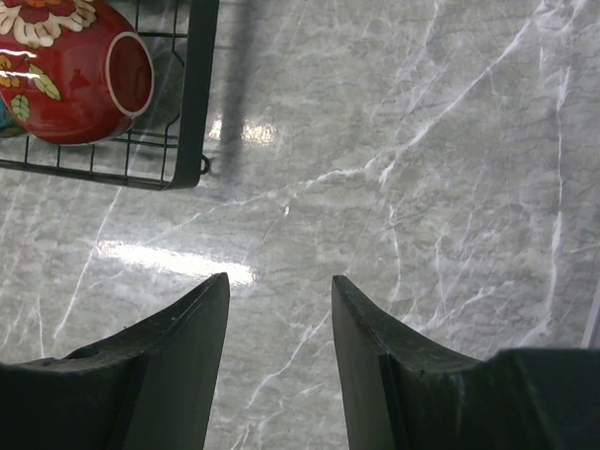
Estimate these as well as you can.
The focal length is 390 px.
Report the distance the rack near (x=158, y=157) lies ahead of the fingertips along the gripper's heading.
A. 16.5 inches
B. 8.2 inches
B.
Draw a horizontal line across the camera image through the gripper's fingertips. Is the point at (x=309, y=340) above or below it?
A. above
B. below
B.
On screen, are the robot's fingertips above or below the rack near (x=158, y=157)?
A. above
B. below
B.
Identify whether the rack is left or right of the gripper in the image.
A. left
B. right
A.
